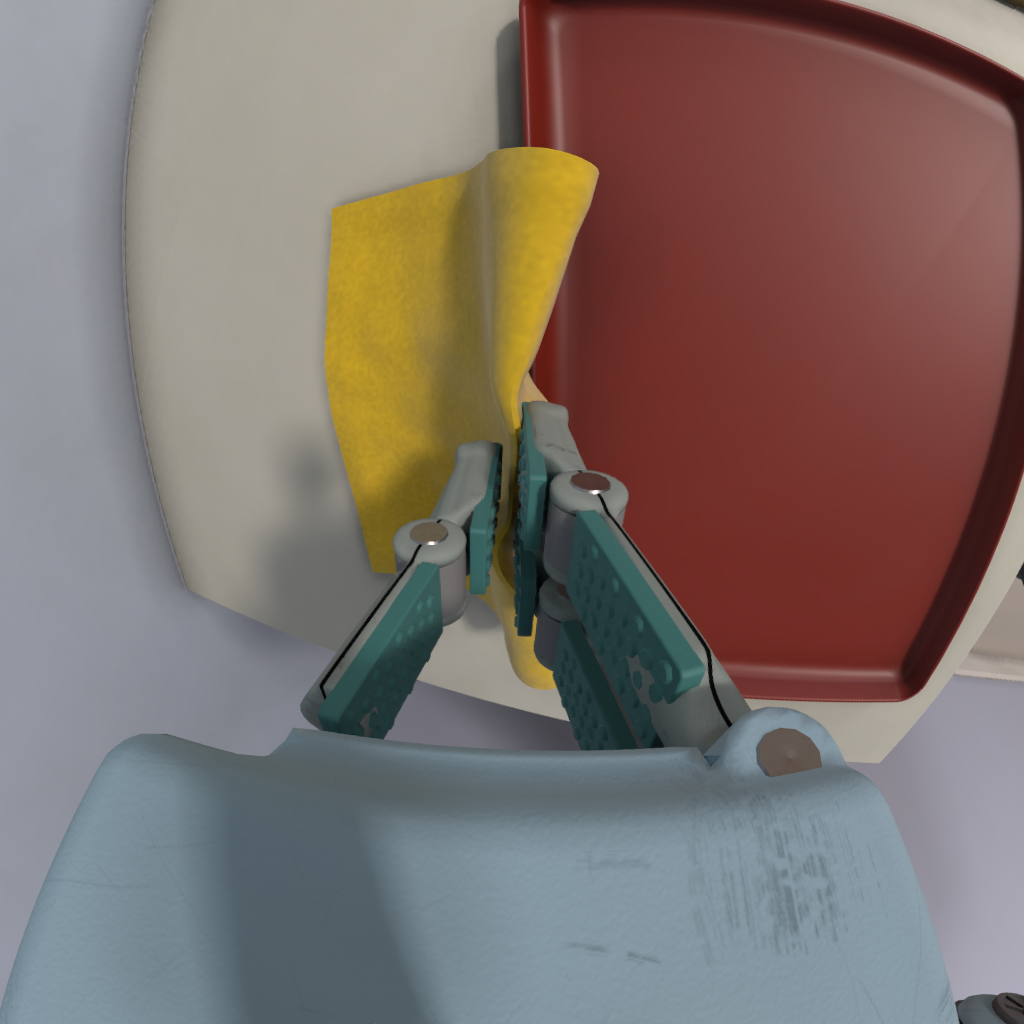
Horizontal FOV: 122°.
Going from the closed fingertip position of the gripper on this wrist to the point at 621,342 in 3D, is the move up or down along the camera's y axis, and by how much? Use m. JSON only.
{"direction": "up", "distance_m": 0.059}

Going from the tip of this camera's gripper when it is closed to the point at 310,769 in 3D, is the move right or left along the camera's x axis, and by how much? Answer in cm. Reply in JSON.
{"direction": "left", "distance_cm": 1.7}

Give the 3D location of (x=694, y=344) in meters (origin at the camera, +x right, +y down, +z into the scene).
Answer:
(0.068, -0.062, 0.162)

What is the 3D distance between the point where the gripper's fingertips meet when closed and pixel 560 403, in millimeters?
71

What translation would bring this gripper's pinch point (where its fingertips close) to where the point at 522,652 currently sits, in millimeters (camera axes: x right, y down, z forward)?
(5, 56, 40)

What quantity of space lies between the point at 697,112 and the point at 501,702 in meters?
0.32

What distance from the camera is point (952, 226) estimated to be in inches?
4.13

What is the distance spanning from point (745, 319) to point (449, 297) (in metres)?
0.11

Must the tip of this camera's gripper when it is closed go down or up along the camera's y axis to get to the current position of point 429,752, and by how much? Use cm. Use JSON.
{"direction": "down", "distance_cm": 2.8}

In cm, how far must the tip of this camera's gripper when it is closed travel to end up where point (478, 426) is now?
5.3

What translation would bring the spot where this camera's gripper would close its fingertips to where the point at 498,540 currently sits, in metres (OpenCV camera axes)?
(-0.003, 0.013, 0.008)

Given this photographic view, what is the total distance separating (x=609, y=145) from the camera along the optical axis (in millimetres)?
135

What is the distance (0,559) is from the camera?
16.6 cm

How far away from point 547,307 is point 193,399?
0.24m

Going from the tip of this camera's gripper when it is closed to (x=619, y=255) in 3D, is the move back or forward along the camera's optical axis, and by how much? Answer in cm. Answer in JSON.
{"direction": "forward", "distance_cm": 2.4}

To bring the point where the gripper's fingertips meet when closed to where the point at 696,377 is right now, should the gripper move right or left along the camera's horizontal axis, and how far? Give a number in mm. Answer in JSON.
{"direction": "right", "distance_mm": 71}

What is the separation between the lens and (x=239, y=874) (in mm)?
25

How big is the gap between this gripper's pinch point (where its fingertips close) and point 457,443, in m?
0.07

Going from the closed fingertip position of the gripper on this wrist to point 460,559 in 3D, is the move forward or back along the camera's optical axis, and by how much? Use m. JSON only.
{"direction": "back", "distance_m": 0.036}

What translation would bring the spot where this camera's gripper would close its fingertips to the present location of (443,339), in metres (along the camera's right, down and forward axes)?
(-0.024, -0.060, 0.040)
